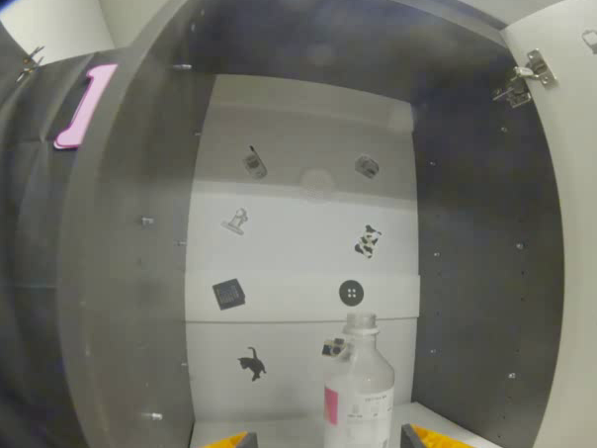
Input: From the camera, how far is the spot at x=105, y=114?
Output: 13.9 cm
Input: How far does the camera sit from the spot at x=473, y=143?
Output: 38.7 cm
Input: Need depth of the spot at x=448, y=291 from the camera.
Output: 41.6 cm
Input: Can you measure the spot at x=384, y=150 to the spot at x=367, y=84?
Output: 14.7 cm
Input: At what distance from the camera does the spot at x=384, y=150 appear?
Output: 54.1 cm
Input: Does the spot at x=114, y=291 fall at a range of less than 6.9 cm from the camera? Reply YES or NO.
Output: NO
